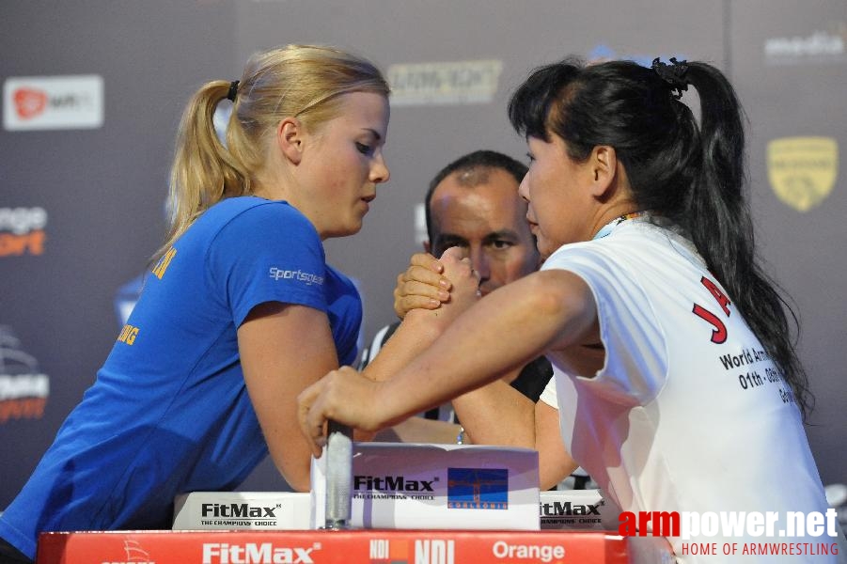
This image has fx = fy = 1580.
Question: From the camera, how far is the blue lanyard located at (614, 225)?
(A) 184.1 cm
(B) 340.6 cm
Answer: A

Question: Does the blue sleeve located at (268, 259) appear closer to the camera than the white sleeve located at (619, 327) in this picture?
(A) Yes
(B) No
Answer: B

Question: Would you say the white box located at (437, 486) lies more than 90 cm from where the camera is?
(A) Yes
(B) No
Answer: A

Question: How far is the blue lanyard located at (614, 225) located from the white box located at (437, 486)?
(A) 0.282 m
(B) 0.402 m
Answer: B

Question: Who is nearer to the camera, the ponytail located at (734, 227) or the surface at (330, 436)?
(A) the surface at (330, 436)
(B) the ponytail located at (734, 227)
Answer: A

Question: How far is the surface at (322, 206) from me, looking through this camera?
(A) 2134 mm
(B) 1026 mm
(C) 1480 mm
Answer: A

